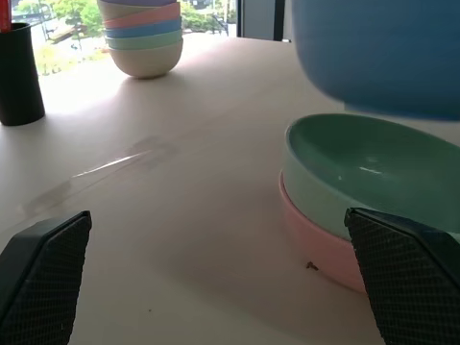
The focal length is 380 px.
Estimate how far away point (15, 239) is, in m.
0.078
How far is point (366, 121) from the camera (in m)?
0.272
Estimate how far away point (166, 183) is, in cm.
34.8
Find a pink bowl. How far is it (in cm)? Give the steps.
Position in the image: (170, 12)
Edge pixels: (106, 28), (180, 9)
Size in pixels = sqrt((180 - 106)^2 + (28 - 9)^2) = 76 px
Real size: about 11.9 cm
Distance = focal length * real size / size in pixels = 380 * 11.9 / 76 = 59.5 cm
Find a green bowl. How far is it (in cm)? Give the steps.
Position in the image: (159, 40)
Edge pixels: (108, 45), (182, 37)
Size in pixels = sqrt((182 - 108)^2 + (45 - 37)^2) = 74 px
Real size: about 11.9 cm
Distance = focal length * real size / size in pixels = 380 * 11.9 / 74 = 61.1 cm
